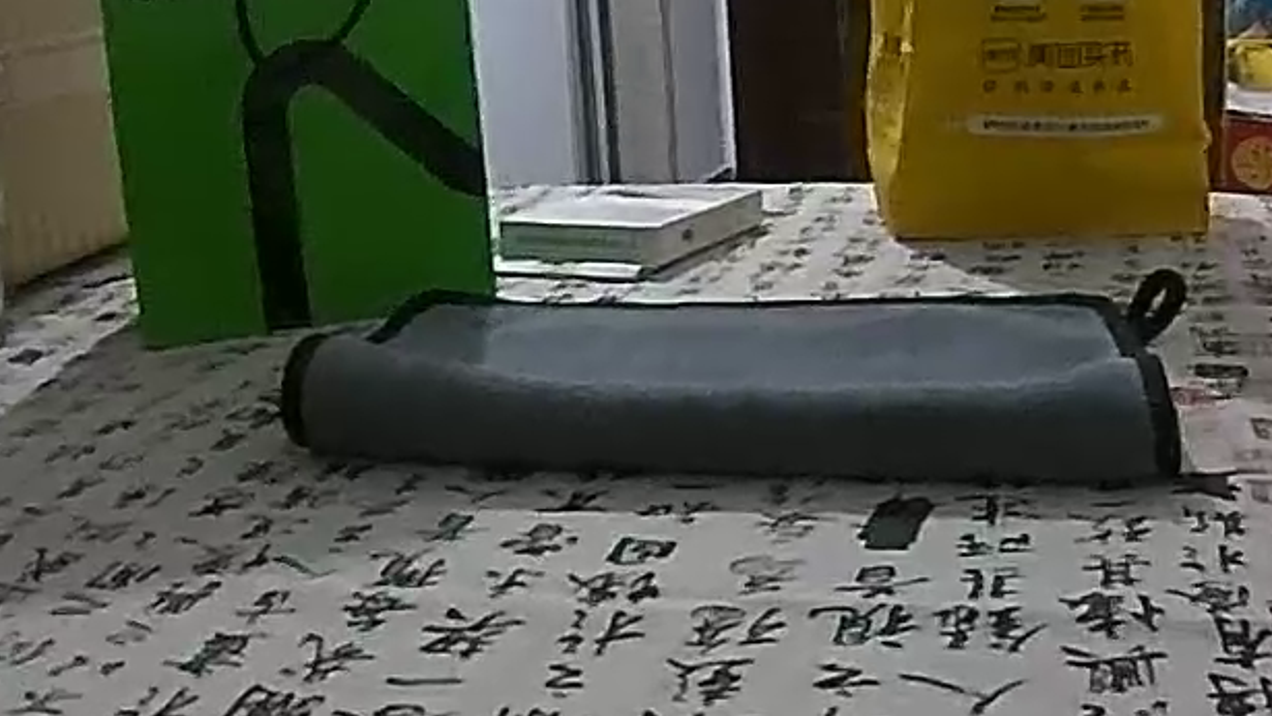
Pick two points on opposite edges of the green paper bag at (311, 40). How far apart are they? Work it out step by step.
True span ≈ 16.7 cm
Endpoints: (109, 60), (467, 26)
Span in the image = √((467 − 109)² + (60 − 26)²) = 360 px
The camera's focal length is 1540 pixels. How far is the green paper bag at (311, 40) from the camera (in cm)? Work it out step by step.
Distance = focal length × true span / span in the image = 1540 × 16.7 / 360 = 71.4 cm
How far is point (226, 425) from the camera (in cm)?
58.0
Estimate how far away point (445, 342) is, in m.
0.629
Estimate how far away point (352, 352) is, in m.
0.523
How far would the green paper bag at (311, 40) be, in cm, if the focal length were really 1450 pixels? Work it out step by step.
Distance = focal length × true span / span in the image = 1450 × 16.7 / 360 = 67.3 cm
